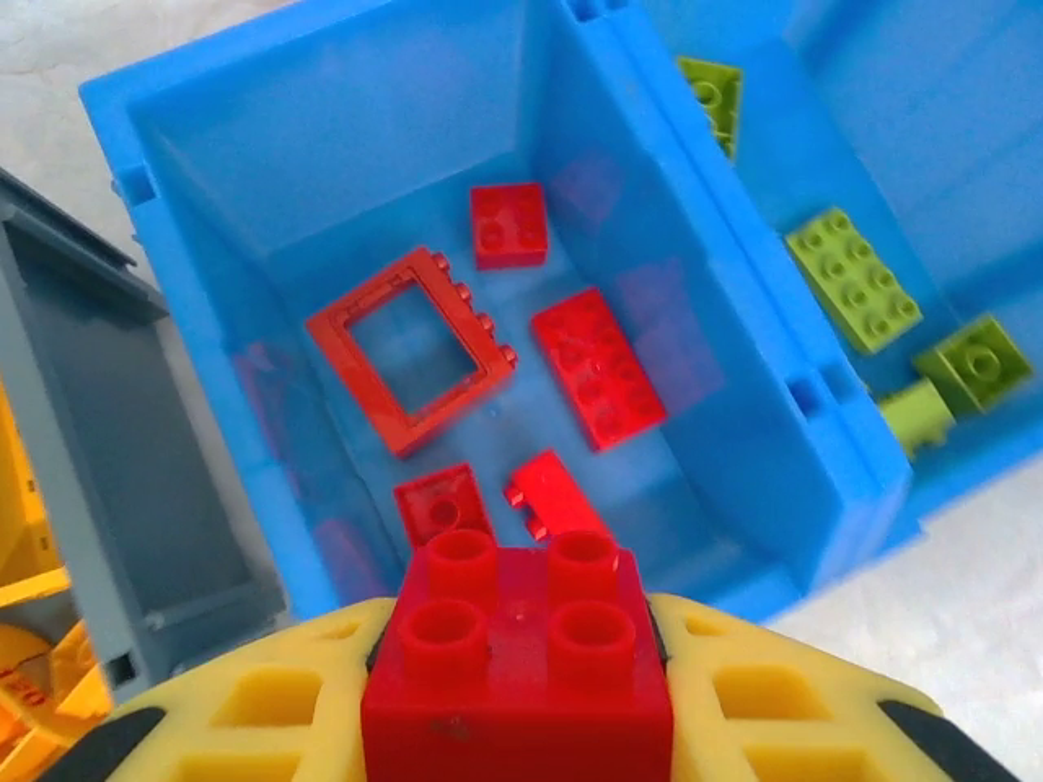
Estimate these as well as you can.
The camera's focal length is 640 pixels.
Dragging both straight at the camera, does the held red brick at x=519, y=652 reach it before the red frame brick at x=416, y=346?
Answer:
Yes.
To grab the red oblong brick at x=598, y=367 from the side while staying clear of the red frame brick at x=416, y=346, approach from its right or left side, camera's view?
Answer:
Right.
Would the red frame brick at x=416, y=346 need a longer hook than the held red brick at x=519, y=652 to pull it in to the camera?
Answer:
Yes.
As a shutter curtain closes across the frame starting from the left, which is hidden last, the red oblong brick at x=598, y=367 or the red frame brick at x=416, y=346?
Answer:
The red oblong brick.
